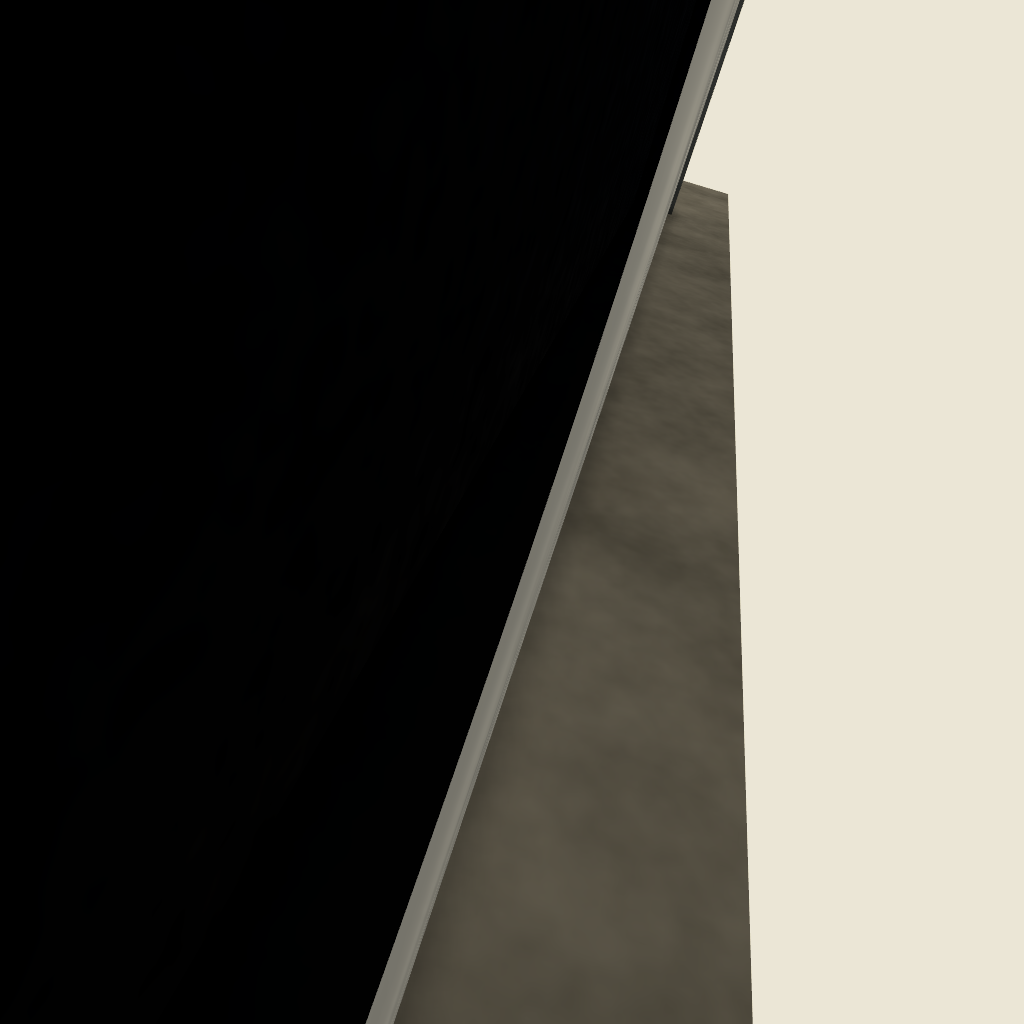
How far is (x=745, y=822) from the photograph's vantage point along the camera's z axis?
901 mm

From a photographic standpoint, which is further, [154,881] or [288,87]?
[154,881]

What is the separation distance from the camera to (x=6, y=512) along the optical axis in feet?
0.849

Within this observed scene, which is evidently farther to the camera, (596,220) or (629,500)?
(596,220)

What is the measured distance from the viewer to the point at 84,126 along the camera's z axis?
0.777ft

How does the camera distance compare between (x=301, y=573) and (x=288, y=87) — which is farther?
(x=301, y=573)

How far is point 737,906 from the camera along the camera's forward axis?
810mm

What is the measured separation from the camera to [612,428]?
167.9 centimetres

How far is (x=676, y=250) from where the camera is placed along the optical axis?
10.512ft

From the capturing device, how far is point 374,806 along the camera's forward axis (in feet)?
2.645

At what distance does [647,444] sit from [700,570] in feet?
1.401

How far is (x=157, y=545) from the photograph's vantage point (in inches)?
14.34

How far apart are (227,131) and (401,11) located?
18.7 centimetres

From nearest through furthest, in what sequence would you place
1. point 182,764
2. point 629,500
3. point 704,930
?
point 182,764
point 704,930
point 629,500

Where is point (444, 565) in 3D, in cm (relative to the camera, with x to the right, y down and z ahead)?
(-10.3, 8.2, 115.8)

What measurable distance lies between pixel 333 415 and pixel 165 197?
0.264 meters

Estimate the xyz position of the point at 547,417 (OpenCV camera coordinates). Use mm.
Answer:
(77, -205, 1648)

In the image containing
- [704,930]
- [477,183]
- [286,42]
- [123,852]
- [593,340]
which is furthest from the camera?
[593,340]

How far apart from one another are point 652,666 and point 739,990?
1.390ft

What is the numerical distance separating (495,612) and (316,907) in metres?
0.477

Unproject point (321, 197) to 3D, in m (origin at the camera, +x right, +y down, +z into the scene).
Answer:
(-0.103, -0.171, 0.412)

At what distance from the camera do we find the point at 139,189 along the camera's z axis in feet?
0.887

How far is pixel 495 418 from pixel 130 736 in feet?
3.477
